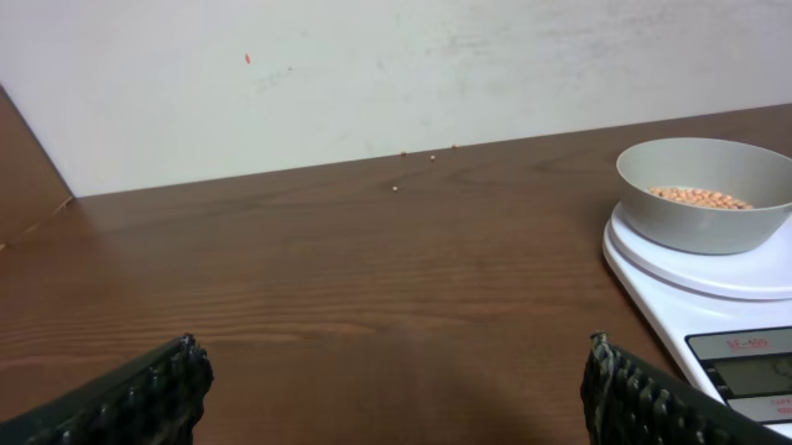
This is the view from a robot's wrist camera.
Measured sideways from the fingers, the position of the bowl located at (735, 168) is 272 mm right.
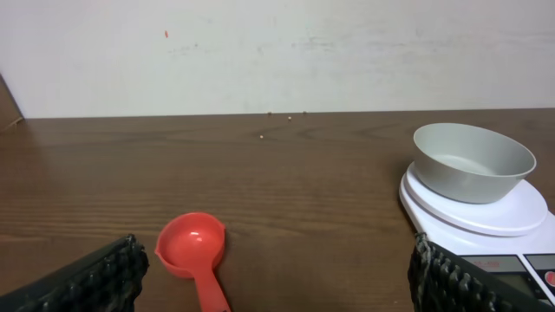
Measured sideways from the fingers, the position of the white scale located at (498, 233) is 214 mm right.
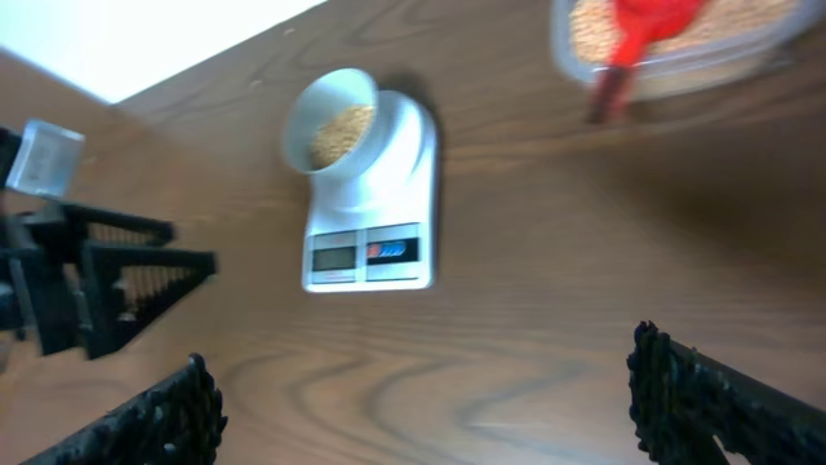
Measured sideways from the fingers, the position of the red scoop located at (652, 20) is 171 mm right.
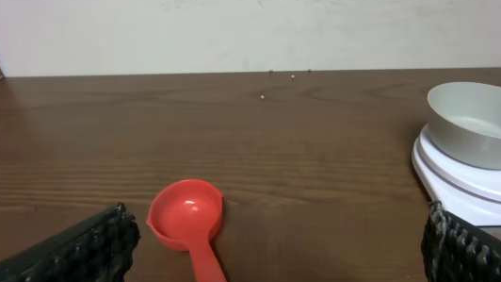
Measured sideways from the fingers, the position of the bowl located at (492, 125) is 246 mm right.
